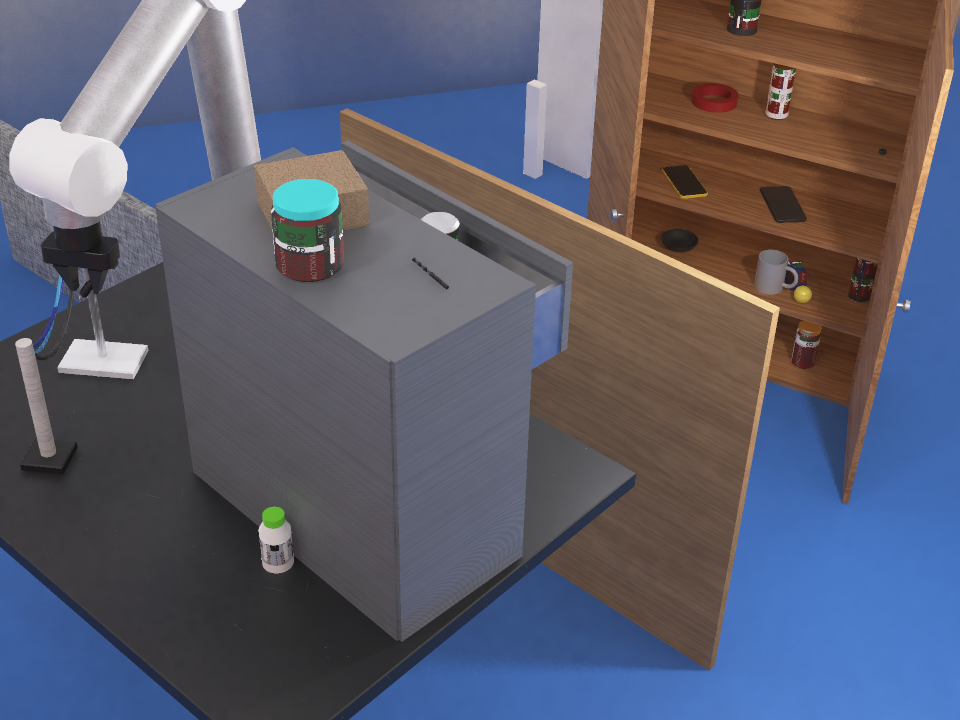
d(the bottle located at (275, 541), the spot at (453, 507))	0.28 meters
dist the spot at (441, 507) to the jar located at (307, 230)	0.39 meters
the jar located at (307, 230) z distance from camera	1.62 meters
